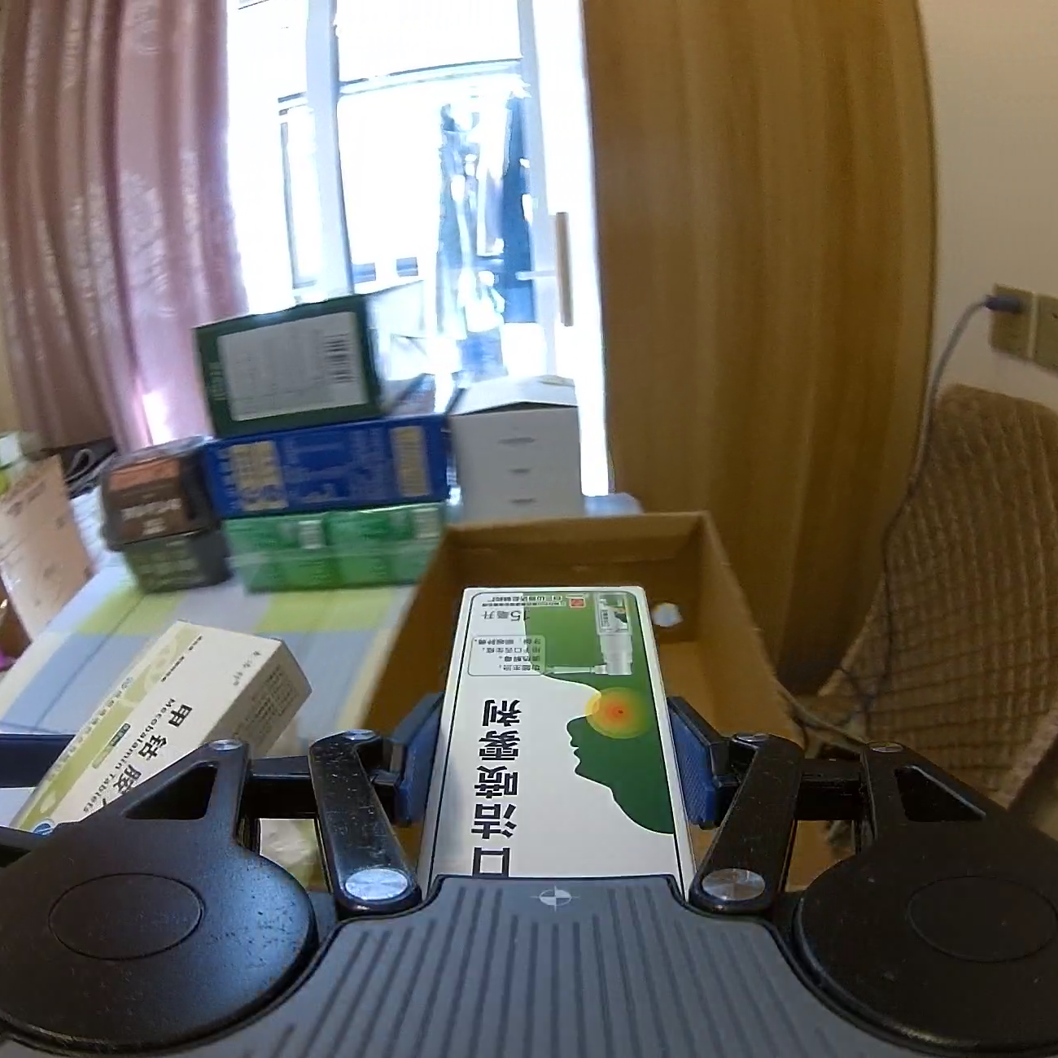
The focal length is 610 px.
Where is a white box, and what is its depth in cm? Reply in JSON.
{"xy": [513, 427], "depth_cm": 57.8}
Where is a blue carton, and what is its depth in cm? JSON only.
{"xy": [395, 456], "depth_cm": 57.4}
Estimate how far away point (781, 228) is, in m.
0.65
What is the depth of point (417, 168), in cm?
163.9
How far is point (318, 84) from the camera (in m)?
1.22
